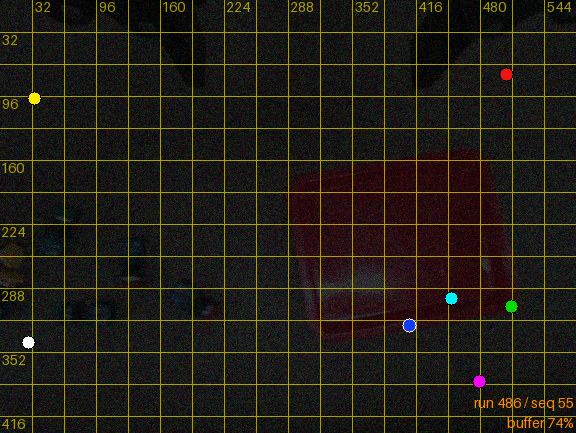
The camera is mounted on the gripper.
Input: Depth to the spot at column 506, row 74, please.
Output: 60.2 centimetres.
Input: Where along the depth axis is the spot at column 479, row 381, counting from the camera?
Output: 54.9 centimetres.
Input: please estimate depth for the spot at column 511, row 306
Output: 53.2 centimetres.
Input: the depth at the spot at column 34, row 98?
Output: 59.8 centimetres.
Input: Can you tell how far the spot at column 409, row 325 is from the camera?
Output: 53.1 centimetres.
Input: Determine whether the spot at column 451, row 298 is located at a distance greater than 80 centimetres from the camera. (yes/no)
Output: No.
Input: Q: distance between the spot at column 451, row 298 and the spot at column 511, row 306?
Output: 8.4 centimetres.
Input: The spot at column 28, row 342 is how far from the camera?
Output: 55.7 centimetres.
